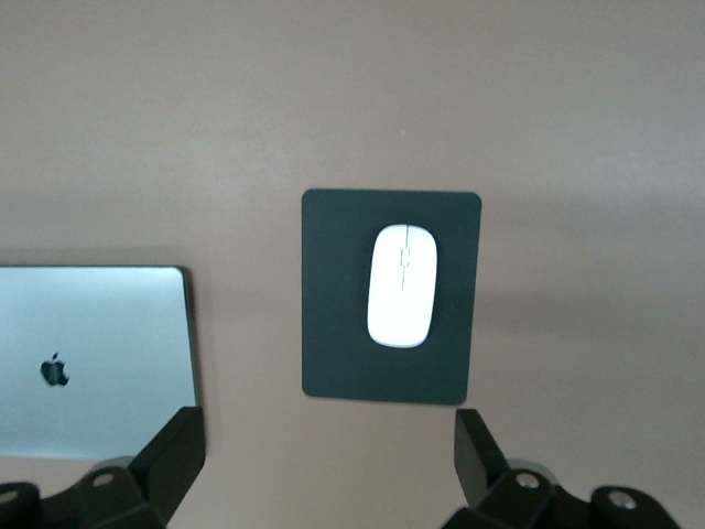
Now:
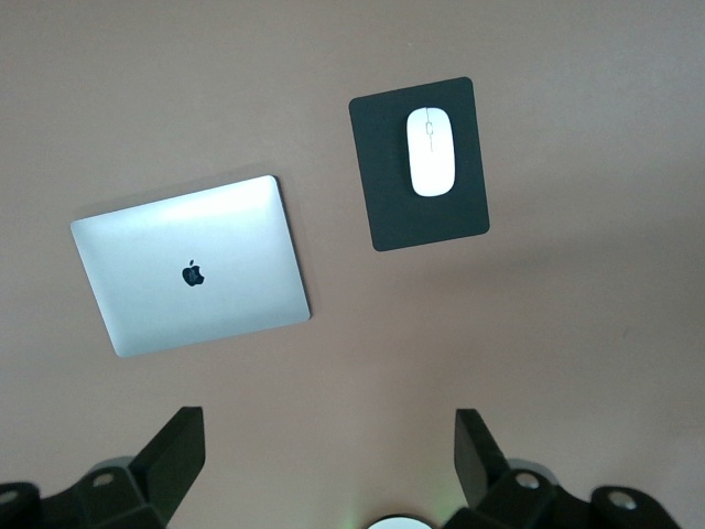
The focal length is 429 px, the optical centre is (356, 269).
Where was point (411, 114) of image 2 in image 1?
[385, 229]
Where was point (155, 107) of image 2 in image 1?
[39, 142]
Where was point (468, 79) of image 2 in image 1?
[476, 197]
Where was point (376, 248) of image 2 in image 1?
[305, 391]
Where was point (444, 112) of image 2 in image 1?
[431, 238]
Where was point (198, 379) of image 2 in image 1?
hidden
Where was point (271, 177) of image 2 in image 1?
[177, 271]
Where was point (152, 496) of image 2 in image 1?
on the gripper
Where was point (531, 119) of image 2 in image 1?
[554, 270]
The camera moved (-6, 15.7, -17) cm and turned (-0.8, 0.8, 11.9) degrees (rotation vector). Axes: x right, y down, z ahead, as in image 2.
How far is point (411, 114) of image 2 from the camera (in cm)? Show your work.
In image 1: (385, 229)
Lens distortion: small
With the camera's turn undone = (385, 229) rotated by (0.8, -0.8, -11.9) degrees = (370, 219)
Shift in y = 219 - 114 = 105 px
Pixels from centre = 219 - 269 = -50 px
Depth = (focal length × move down - pixels from centre × move ahead) / shift = (429 × 15.7 - (-50) × (-17)) / 105 = (6735.3 - 850) / 105 = 5885.3 / 105 = 56.1 cm
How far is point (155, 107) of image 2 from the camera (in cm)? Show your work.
In image 1: (39, 142)
Lens distortion: small
With the camera's turn undone = (39, 142) rotated by (0.8, -0.8, -11.9) degrees = (8, 204)
Shift in x = 8 - 155 = -147 px
Pixels from centre = 8 - 356 = -348 px
Depth = (focal length × move right - pixels from centre × move ahead) / shift = (429 × (-6) - (-348) × (-17)) / (-147) = (-2574 - 5916) / (-147) = -8490 / (-147) = 57.8 cm
